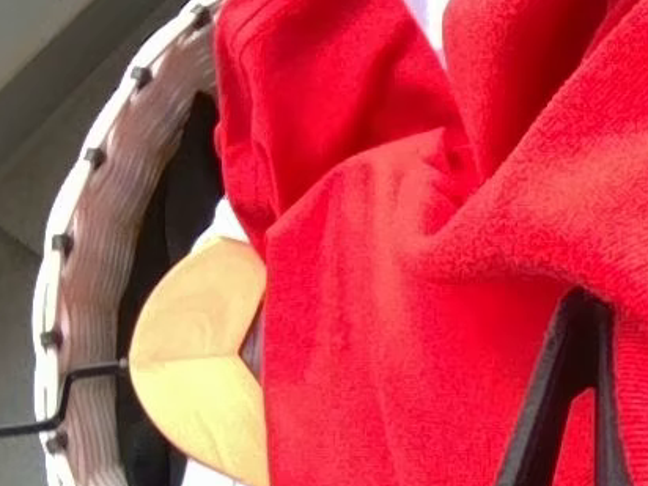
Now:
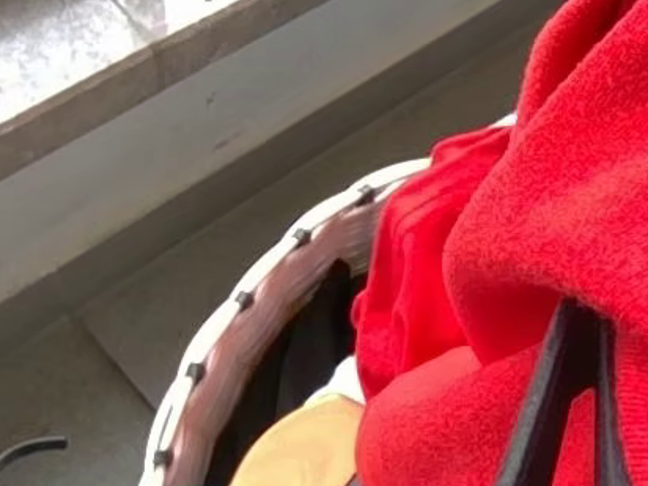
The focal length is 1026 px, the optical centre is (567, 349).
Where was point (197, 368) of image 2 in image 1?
[62, 240]
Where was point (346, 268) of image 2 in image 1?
[211, 100]
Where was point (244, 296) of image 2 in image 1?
[94, 153]
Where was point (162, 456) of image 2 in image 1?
[50, 337]
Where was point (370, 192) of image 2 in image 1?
[204, 12]
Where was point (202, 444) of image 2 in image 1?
[99, 316]
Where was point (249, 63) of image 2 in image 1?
out of view
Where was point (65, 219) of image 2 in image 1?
out of view
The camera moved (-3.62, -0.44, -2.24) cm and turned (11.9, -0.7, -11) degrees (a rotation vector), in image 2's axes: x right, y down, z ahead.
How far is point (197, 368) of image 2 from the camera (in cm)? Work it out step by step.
Same point in image 1: (62, 240)
Lens distortion: small
With the camera's turn undone = (62, 240) rotated by (-11.9, 0.7, 11) degrees = (92, 361)
Disparity in x = 92 - 197 = -105 px
Pixels from centre = 92 - 567 = -475 px
Depth = (focal length * move right - pixels from centre * move ahead) / disparity = (1026 * (-3.62) - (-475) * (-2.24)) / (-105) = (-3714.12 - 1064) / (-105) = -4778.12 / (-105) = 45.5 cm
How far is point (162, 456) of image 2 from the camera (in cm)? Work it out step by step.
Same point in image 1: (50, 337)
Lens distortion: small
With the camera's turn undone = (50, 337) rotated by (-11.9, 0.7, 11) degrees = (52, 452)
Disparity in x = 52 - 162 = -110 px
Pixels from centre = 52 - 567 = -515 px
Depth = (focal length * move right - pixels from centre * move ahead) / disparity = (1026 * (-3.62) - (-515) * (-2.24)) / (-110) = (-3714.12 - 1153.6) / (-110) = -4867.72 / (-110) = 44.3 cm
